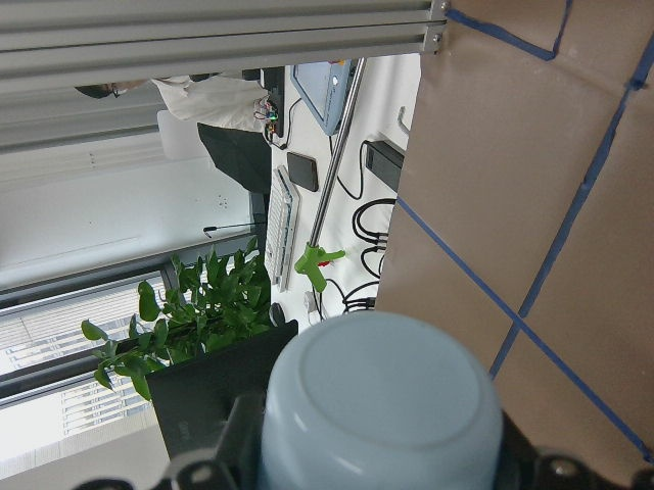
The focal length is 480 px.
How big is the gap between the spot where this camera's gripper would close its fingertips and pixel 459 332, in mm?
469

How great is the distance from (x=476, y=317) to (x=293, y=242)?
82.1 cm

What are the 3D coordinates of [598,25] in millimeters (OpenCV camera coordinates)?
(199, -163, 350)

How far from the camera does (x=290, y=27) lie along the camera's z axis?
41.3cm

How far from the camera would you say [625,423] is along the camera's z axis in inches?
16.18

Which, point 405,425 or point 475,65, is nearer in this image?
point 405,425

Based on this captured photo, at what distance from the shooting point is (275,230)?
137.3cm

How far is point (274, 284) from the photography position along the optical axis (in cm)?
153.4

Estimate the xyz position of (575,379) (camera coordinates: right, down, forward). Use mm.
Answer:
(234, 128, 450)

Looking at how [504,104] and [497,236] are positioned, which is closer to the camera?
[504,104]

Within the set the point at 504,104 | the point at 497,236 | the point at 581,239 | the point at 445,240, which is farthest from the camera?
the point at 445,240

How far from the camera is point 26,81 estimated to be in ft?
1.143

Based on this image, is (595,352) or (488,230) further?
(488,230)

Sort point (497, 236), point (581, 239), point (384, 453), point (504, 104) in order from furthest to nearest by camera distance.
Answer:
point (497, 236)
point (504, 104)
point (581, 239)
point (384, 453)

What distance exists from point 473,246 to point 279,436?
0.462m

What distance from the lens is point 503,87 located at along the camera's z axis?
0.444 m

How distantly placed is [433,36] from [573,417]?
1.324 ft

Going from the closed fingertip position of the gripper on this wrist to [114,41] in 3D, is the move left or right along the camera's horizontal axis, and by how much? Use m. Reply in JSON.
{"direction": "left", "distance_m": 0.174}

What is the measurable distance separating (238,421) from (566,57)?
383 mm

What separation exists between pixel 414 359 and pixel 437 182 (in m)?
0.466

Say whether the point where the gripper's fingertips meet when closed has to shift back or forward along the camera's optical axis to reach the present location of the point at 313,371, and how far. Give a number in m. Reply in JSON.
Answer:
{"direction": "back", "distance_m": 0.041}

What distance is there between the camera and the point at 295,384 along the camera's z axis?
0.115 meters

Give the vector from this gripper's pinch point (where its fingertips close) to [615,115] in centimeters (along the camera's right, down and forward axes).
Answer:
(20.3, -15.5, 19.5)

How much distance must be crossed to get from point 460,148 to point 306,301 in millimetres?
869

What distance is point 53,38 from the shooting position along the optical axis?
34.1cm

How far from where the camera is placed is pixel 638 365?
38.8cm

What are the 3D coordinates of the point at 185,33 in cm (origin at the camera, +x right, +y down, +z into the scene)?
(-11.5, -16.9, 37.9)
